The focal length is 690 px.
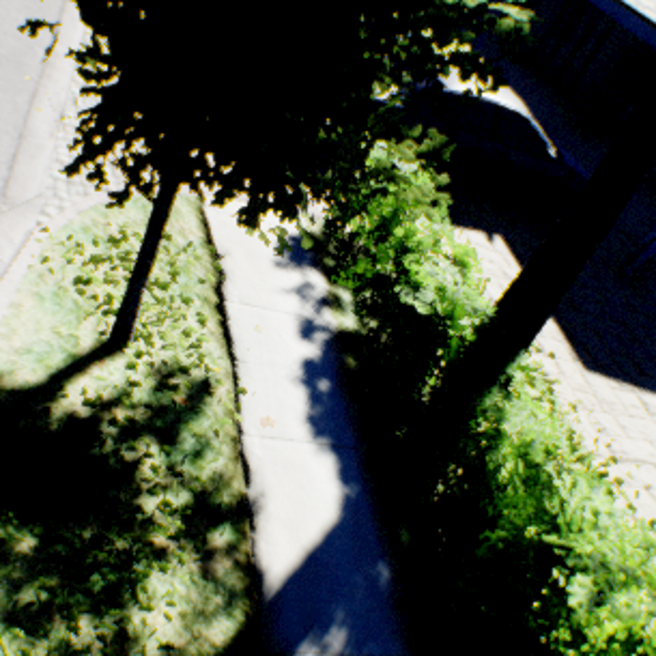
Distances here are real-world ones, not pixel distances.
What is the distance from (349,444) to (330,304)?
6.38ft

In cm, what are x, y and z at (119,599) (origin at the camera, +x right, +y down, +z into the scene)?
(-127, 164, 411)

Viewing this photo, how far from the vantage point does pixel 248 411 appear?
228 inches

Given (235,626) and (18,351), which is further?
(18,351)

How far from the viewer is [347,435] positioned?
239 inches

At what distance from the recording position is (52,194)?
7046 millimetres

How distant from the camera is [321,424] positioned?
6036mm

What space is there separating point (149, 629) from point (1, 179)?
16.0 feet

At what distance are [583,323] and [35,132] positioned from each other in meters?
7.57

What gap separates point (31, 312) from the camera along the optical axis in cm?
560

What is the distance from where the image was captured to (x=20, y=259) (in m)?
6.02

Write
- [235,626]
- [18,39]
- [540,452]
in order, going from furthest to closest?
1. [18,39]
2. [540,452]
3. [235,626]

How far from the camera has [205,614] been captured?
4323mm

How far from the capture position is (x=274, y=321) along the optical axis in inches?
269

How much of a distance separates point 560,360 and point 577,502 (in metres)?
4.54

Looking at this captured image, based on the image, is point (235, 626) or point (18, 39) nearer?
point (235, 626)

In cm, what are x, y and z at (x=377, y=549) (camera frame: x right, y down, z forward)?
(36, 170, 527)

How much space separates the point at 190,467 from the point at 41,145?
4.57 meters

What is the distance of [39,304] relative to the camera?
5.71 meters

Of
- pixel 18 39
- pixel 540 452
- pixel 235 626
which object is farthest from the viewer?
pixel 18 39

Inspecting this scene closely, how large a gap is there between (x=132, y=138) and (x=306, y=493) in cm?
299

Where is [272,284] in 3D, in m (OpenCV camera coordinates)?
(-0.61, -0.45, 7.29)
